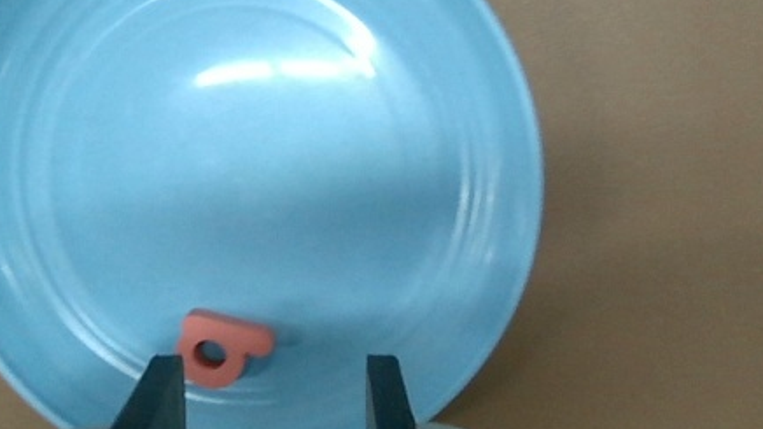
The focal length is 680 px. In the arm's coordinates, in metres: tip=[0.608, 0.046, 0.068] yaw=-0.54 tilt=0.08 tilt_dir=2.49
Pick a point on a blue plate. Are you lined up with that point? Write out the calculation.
Blue plate: pixel (230, 97)
Where the gripper would land: (301, 300)
Gap right in the image ≈ -0.022 m
Gap up in the image ≈ 0.070 m
Image right, in the arm's axes = (cos(yaw), sin(yaw)) = (cos(-0.54), sin(-0.54)) = (0.858, -0.514)
Image up, in the arm's axes = (-sin(yaw), cos(yaw)) = (0.514, 0.858)
Move = gap right · image right + gap up · image up = -0.022 · (0.858, -0.514) + 0.070 · (0.514, 0.858) = (0.017, 0.071) m
Goal = tip + move = (0.608, 0.046) + (0.017, 0.071) = (0.625, 0.117) m
Length of the move = √(0.017² + 0.071²) = 0.073 m
Lined up (within 0.02 m)? 0.073 ≥ 0.02, so no
